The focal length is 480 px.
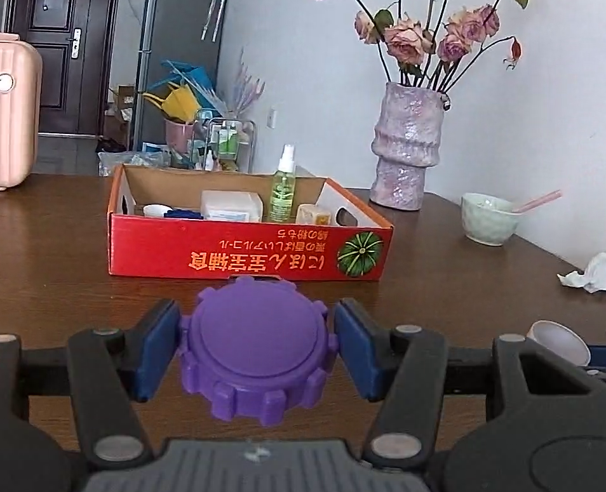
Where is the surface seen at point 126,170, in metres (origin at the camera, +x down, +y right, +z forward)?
(-0.107, -0.256, 0.651)

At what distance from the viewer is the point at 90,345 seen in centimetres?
9.3

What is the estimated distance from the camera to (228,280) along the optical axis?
52.1 cm

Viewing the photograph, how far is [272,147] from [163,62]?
1158 mm

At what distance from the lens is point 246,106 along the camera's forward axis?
256.1 cm

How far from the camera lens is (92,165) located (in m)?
3.590

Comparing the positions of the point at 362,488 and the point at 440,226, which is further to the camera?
the point at 440,226

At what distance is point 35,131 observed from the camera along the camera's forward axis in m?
0.659

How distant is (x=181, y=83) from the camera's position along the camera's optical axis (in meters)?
2.802

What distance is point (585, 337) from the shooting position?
0.507 meters

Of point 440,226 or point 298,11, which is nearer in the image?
point 440,226

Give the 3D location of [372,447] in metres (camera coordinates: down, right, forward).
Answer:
(0.030, 0.011, 0.065)

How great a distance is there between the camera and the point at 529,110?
84.7 cm

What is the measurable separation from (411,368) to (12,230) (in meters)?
0.586

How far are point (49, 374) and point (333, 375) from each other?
0.325 m

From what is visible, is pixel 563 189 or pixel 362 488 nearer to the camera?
pixel 362 488

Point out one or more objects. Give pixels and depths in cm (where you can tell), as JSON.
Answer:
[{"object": "tape", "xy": [558, 340]}, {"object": "purple gear-shaped knob", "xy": [256, 354], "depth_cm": 12.8}, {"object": "red cardboard box", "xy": [251, 260], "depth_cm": 52.0}]

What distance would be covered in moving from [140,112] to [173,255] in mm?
2952
